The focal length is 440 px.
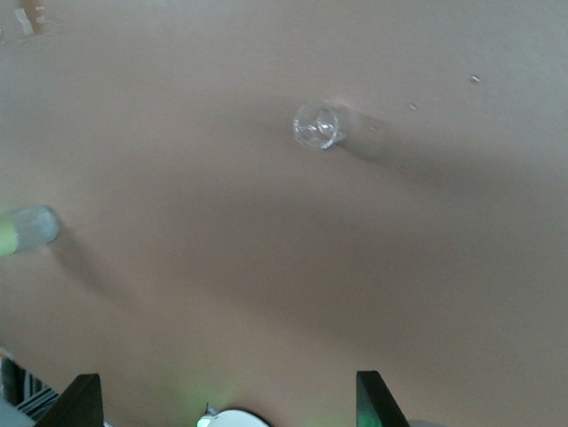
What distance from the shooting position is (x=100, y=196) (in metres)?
0.72

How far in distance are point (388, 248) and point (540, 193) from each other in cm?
16.7

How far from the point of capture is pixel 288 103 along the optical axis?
1.775 ft

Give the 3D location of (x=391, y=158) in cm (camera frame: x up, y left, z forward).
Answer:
(6.3, -12.2, 50.4)

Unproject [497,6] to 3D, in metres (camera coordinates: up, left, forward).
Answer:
(0.199, -0.205, 0.428)

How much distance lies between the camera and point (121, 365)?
31.74 inches

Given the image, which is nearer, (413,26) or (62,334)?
(413,26)

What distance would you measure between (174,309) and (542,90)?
58.4cm

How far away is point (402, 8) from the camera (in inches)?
18.19

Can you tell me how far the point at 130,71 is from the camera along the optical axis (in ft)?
2.08

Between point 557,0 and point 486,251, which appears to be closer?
point 557,0

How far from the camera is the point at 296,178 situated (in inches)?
22.05

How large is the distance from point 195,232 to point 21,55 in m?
0.45

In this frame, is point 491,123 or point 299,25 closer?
point 491,123

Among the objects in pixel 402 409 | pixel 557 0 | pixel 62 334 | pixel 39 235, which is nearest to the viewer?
pixel 557 0

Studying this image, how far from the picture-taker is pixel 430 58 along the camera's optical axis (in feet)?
1.52

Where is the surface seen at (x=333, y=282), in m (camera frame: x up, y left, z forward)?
(-0.091, -0.064, 0.573)

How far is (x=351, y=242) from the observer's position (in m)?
0.55

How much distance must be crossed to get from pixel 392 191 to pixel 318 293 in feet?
0.56

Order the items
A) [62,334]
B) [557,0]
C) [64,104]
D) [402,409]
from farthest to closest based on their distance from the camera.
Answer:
[62,334] → [64,104] → [402,409] → [557,0]

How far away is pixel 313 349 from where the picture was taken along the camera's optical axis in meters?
0.61

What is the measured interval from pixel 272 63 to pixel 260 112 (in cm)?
6.2

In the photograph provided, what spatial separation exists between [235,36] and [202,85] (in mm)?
81
